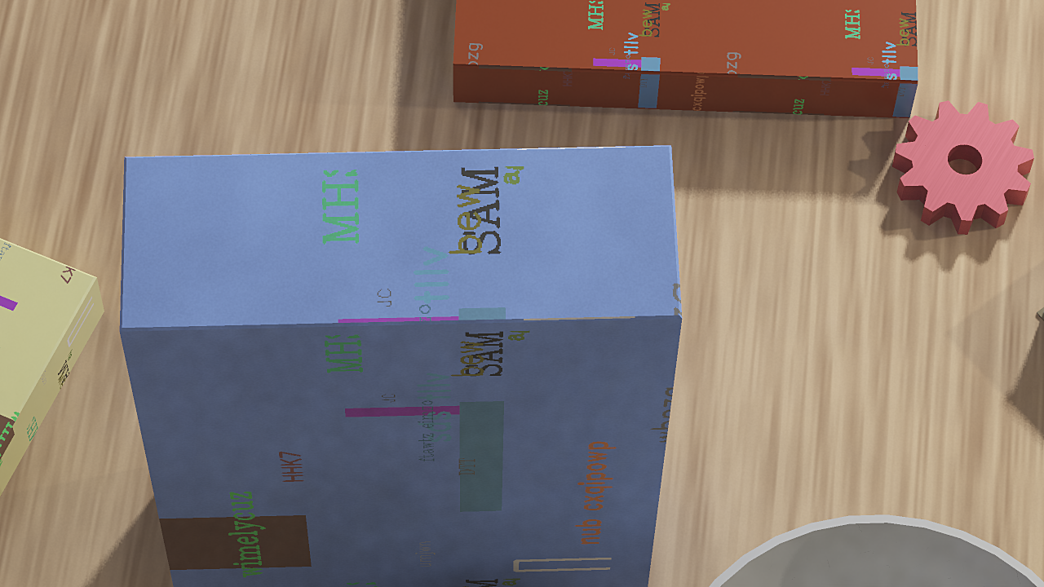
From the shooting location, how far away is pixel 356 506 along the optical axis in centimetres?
107.3

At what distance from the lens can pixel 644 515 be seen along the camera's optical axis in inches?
42.82

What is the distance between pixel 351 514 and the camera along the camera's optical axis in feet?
3.54

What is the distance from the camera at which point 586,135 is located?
1242 millimetres

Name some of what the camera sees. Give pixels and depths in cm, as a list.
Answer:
- gear [953,187]: 122.1 cm

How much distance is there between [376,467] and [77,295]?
18.0 centimetres

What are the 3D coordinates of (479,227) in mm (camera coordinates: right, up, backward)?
(-13, 20, -972)

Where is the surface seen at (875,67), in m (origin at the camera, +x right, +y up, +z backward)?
(0.133, 0.085, -1.227)

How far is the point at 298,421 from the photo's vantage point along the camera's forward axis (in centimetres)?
101.3

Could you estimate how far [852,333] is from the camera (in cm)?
120.4

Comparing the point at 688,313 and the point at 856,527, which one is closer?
the point at 856,527

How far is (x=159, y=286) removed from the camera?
0.96 metres

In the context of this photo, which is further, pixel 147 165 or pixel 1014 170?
pixel 1014 170

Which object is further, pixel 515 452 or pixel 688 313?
pixel 688 313

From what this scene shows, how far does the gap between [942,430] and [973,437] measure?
12mm

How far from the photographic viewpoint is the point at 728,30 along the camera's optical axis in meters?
1.23

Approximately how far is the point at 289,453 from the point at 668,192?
0.505ft

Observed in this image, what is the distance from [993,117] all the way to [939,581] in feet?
0.68
